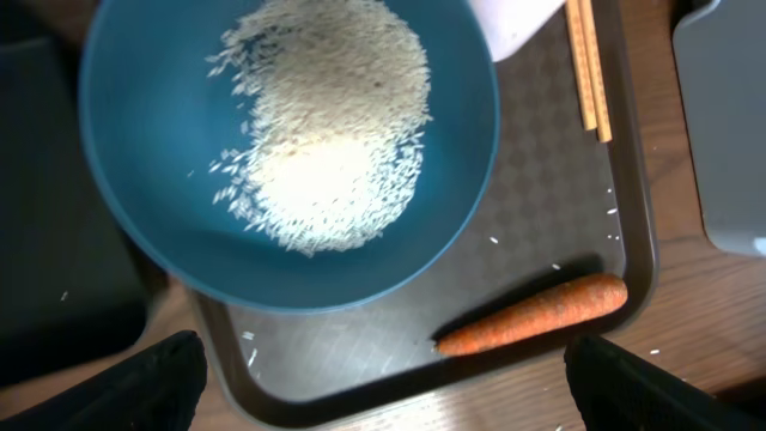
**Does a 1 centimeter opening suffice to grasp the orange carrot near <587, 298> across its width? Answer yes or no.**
No

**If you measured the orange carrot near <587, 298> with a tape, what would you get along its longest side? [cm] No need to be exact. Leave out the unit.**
13

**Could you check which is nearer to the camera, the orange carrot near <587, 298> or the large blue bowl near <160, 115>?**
large blue bowl

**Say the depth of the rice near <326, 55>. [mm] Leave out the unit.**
233

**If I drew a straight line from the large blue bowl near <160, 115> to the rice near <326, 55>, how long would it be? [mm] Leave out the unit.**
99

